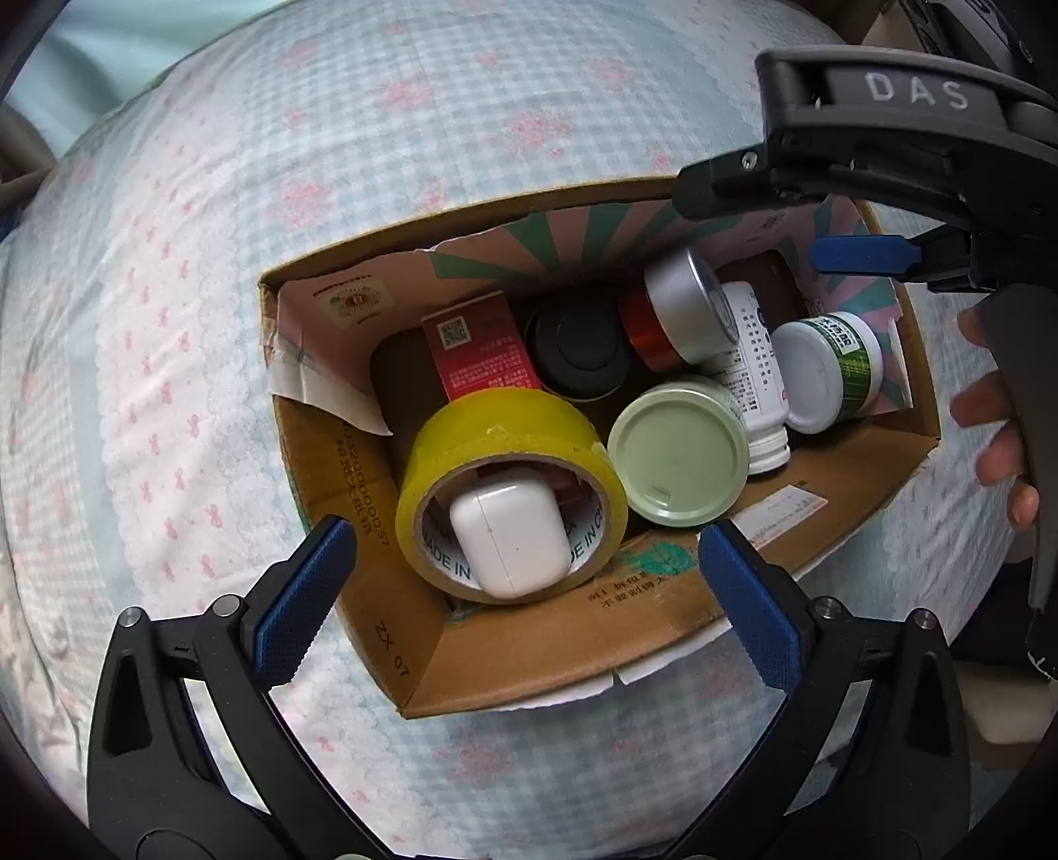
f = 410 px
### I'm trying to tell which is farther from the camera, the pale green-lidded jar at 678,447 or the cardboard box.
the pale green-lidded jar

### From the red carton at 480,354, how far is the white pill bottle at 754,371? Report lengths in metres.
roughly 0.142 m

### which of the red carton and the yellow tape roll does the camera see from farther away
the red carton

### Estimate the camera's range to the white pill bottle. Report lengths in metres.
roughly 0.192 m

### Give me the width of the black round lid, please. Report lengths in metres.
roughly 0.045 m

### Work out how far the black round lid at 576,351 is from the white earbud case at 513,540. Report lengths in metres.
roughly 0.088 m

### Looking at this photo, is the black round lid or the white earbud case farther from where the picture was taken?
the black round lid

